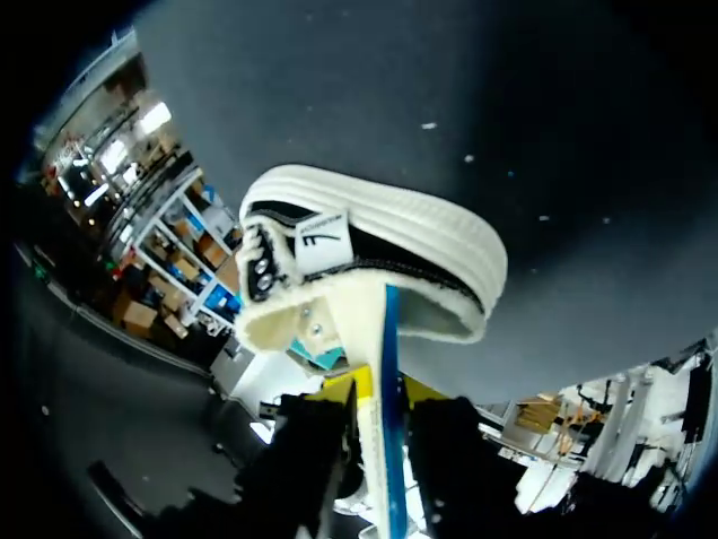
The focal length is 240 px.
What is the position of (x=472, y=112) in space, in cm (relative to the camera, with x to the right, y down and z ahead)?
(4.3, -6.3, 7.0)

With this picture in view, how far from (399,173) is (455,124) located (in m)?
0.047

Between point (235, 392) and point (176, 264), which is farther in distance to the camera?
point (235, 392)

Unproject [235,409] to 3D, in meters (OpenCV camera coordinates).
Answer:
(-2.226, 2.378, 3.195)

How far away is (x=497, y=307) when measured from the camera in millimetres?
156

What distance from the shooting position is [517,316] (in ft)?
0.482

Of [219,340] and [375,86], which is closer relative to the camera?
[375,86]

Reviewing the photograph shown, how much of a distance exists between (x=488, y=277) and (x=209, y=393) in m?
4.853

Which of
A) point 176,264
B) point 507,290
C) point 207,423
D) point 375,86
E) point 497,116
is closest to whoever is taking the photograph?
point 497,116

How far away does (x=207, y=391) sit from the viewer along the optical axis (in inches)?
129.37

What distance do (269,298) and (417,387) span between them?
0.090 meters

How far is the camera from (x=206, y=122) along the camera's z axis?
0.203 metres

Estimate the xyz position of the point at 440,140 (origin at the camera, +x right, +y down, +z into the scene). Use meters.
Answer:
(0.035, -0.059, 0.091)

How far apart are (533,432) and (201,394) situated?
5345 millimetres

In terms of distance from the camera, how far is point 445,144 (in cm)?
9.0

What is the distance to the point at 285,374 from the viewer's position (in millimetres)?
3453

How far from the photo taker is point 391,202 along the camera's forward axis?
0.414 feet

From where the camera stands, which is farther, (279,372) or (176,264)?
(279,372)

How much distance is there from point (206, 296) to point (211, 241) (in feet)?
2.421

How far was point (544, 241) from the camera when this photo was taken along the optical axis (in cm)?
9.0

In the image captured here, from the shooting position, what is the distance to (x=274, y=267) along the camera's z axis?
14.3 centimetres

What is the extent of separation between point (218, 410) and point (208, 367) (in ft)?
2.889

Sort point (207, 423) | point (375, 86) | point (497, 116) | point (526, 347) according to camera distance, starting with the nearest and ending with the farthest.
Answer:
point (497, 116), point (375, 86), point (526, 347), point (207, 423)
